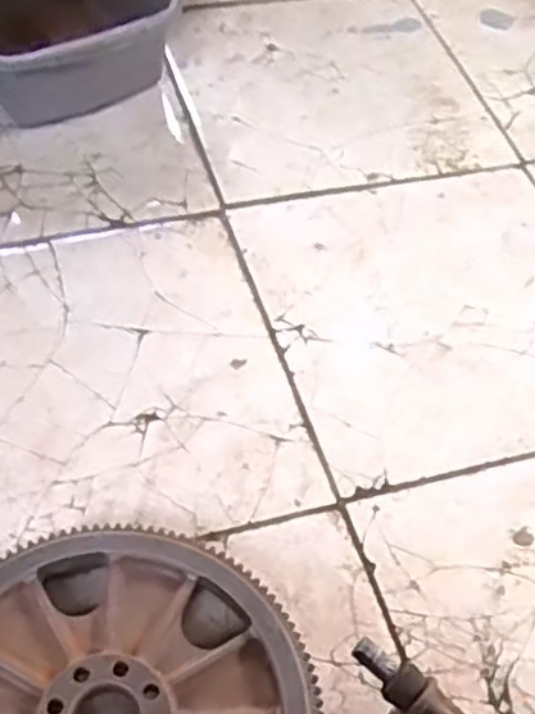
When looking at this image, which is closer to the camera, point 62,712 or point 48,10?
point 62,712

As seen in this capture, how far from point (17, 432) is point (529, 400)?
0.52m

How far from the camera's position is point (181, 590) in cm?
67.1

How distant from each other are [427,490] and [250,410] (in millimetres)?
190

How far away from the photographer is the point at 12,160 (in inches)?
39.48

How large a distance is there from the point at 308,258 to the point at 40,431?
1.174ft

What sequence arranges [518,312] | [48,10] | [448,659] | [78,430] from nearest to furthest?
1. [448,659]
2. [78,430]
3. [518,312]
4. [48,10]

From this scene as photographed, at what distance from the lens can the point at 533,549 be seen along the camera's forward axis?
768mm

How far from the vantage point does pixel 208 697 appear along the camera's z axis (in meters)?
0.63

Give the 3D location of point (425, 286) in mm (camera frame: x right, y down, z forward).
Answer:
(175, -77, 940)

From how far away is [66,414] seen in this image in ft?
2.68

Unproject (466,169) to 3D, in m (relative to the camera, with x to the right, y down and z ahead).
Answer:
(0.248, -0.232, 1.070)

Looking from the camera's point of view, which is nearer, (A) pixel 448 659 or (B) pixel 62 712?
(B) pixel 62 712

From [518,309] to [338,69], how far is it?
439mm

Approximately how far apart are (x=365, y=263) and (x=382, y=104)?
0.28 metres

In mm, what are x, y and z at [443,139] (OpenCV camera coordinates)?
(223, -275, 1092)

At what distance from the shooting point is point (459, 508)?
2.580 feet

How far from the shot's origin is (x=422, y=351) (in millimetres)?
892

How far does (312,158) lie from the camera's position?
1.05 meters

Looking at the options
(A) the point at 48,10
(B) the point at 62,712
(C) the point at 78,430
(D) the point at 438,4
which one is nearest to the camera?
(B) the point at 62,712

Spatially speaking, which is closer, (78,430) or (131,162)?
(78,430)

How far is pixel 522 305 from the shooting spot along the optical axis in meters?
0.94

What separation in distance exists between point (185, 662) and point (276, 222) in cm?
53.2
